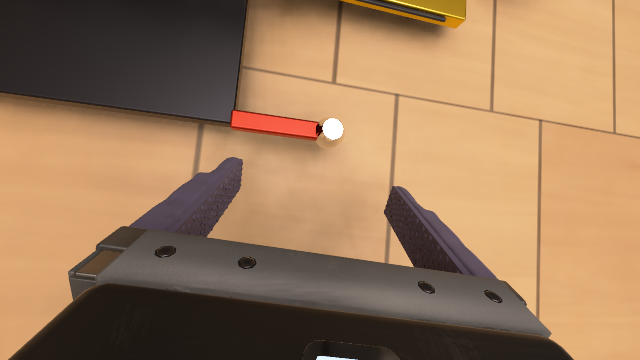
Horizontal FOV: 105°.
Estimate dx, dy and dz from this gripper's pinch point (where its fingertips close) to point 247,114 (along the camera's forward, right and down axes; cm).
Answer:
(-0.4, -5.1, -5.3)

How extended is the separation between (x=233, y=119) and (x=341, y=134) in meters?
0.080

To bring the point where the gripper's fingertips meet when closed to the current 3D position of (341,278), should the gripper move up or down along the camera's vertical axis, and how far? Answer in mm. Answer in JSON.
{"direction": "down", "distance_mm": 21}

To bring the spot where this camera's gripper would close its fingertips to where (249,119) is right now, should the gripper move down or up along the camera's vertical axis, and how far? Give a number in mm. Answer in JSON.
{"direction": "up", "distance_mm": 50}

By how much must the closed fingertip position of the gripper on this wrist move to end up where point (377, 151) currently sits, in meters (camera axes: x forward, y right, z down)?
(0.059, 0.059, -0.033)

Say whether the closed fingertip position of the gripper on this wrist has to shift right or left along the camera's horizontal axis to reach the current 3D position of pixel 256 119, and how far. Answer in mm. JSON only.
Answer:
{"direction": "left", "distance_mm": 44}

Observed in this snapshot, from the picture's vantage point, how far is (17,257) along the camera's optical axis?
0.601 feet

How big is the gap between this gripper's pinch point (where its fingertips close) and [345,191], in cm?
5.7

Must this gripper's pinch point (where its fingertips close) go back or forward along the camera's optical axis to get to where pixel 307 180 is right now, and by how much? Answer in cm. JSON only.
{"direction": "forward", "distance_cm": 4.3}

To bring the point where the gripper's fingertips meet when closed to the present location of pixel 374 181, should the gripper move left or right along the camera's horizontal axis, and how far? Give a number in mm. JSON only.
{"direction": "right", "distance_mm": 56}

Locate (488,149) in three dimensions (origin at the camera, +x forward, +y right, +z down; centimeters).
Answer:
(27.0, 18.3, -3.3)

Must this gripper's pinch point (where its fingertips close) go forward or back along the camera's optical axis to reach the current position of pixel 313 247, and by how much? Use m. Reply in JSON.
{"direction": "forward", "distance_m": 0.040}

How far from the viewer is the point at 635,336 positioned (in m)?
0.293

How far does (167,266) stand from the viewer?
0.059 m

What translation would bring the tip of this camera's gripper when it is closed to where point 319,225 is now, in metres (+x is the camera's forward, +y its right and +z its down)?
(0.043, 0.002, 0.037)

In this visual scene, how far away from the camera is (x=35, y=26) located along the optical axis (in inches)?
6.81

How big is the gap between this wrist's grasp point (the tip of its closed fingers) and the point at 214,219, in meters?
0.077

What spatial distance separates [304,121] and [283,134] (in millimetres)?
19

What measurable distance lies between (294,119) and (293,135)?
1.2 cm

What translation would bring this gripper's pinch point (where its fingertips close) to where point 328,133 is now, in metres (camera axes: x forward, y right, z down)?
(-0.001, 0.009, -0.040)
